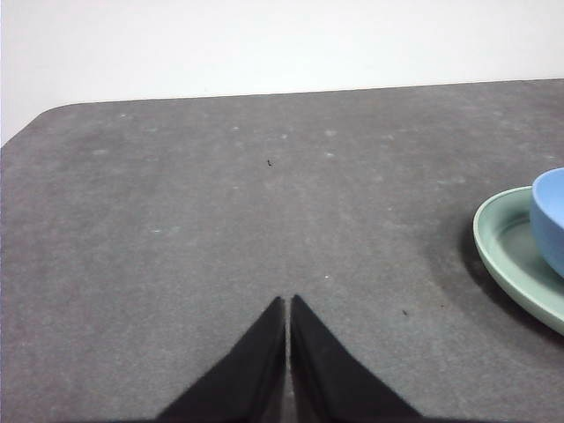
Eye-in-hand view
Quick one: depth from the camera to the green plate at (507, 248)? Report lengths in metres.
0.332 m
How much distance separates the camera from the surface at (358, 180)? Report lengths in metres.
0.438 m
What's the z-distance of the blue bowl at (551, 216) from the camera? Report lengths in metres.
0.266 m
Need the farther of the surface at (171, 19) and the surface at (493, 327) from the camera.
the surface at (171, 19)
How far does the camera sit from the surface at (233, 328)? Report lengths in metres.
0.266 m
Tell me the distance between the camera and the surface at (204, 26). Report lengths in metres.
0.629 m
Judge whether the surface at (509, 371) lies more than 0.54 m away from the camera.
no
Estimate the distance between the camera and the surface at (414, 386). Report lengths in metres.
0.229 m
